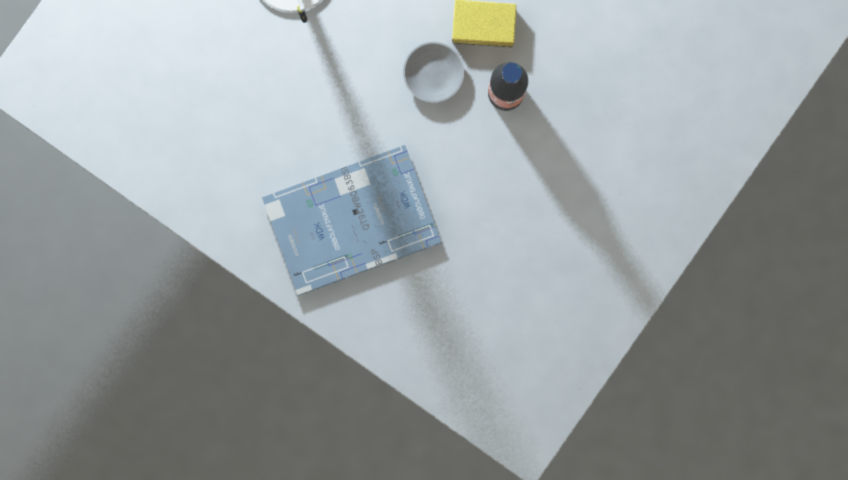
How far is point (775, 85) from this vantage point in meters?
3.186

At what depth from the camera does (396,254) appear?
124.05 inches

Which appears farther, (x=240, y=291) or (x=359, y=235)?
(x=240, y=291)

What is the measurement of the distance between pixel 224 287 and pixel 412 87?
2.907 ft

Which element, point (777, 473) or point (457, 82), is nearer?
point (457, 82)

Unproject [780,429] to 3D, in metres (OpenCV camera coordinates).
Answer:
(0.713, 0.379, 3.871)

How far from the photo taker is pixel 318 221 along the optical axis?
3154 millimetres

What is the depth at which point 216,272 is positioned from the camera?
389.3 cm

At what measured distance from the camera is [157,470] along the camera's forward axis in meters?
3.870

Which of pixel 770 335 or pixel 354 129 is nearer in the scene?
pixel 354 129

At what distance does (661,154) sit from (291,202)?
611 mm

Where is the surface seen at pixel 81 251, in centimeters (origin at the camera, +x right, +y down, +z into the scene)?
(-68.9, 2.3, 389.6)

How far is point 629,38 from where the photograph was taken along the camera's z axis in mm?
3191

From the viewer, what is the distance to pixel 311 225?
315.4 cm

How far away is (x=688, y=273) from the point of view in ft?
12.763

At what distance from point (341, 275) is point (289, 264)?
0.087 meters

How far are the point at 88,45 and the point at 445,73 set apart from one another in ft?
1.937
